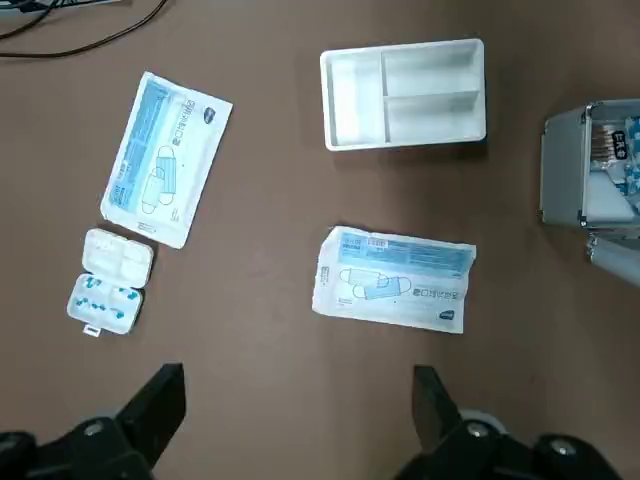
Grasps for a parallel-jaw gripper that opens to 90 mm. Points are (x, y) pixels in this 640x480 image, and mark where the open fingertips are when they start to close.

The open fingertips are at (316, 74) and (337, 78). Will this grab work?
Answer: Yes

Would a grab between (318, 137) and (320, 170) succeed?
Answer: No

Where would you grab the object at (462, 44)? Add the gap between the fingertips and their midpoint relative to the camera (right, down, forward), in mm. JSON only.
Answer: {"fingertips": [[398, 44], [399, 66]], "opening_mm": 33, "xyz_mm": [116, -287, 583]}

